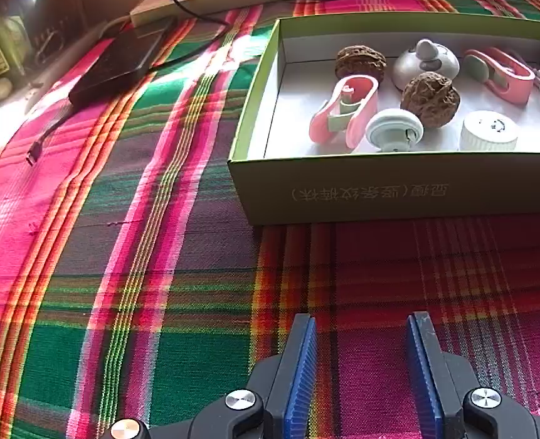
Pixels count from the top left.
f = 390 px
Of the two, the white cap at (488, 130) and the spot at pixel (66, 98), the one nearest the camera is the white cap at (488, 130).
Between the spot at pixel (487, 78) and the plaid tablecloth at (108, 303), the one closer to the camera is the plaid tablecloth at (108, 303).
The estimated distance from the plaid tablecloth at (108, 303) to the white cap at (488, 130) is 0.18 meters.
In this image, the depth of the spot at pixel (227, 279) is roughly 0.15 meters.
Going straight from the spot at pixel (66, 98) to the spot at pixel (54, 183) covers 0.13 meters.
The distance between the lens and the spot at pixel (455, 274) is 0.13 meters.
